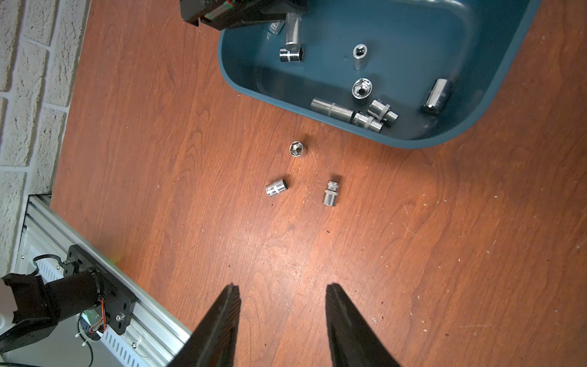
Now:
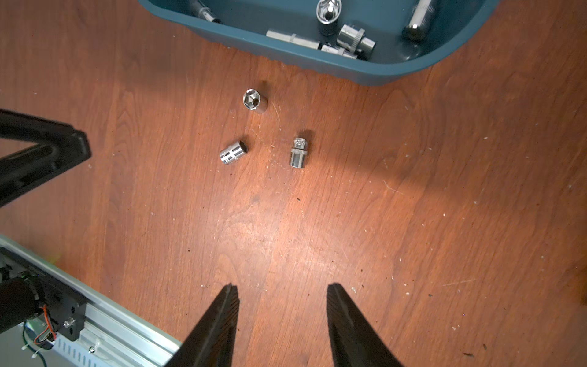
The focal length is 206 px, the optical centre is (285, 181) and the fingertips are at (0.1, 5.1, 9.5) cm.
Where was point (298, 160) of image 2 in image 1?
[330, 200]
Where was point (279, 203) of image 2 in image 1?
[311, 233]
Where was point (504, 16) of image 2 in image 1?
[507, 101]
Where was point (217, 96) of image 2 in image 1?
[267, 142]
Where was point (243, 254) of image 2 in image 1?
[276, 275]
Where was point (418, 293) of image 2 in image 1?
[435, 331]
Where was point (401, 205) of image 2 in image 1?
[420, 247]
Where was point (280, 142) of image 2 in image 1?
[316, 183]
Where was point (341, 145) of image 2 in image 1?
[367, 190]
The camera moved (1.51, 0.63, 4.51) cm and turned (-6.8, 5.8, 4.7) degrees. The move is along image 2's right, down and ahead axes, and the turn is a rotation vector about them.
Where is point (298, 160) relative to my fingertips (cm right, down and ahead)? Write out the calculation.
Same point in image 1: (330, 200)
Lens distortion: small, but non-square pixels can throw off triangulation
Depth ≈ 18.6 cm
Right of the camera = (x - centre x) · depth / focal length = (298 - 285) · 18.6 / 206 = 1.2 cm
Down from the camera = (y - centre y) · depth / focal length = (160 - 181) · 18.6 / 206 = -1.9 cm
From the fingertips = (right, down, depth) - fingertips = (1.2, -1.9, 18.6) - (0.1, 5.1, 9.5) = (1.1, -7.0, 9.1) cm
Between the fingers? no
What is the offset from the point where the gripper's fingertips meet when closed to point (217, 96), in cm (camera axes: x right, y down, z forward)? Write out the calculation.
Same point in image 1: (267, 142)
Lens distortion: small
Corrected for the turn = (267, 142) rotated by (6.8, -5.8, -4.7) degrees = (241, 118)
Shift in x = 241 - 217 = 24 px
Pixels from centre = 241 - 285 = -44 px
Depth = (focal length · move right - pixels from centre · move ahead) / shift = (206 · 1.51 - (-44) · 4.51) / 24 = (311.06 - (-198.44)) / 24 = 509.5 / 24 = 21.2 cm
Right of the camera ≈ -7.0 cm
Down from the camera ≈ -8.2 cm
From the fingertips = (right, down, depth) - fingertips = (-7.0, -8.2, 21.2) - (0.1, 5.1, 9.5) = (-7.1, -13.3, 11.7) cm
Between the fingers? no
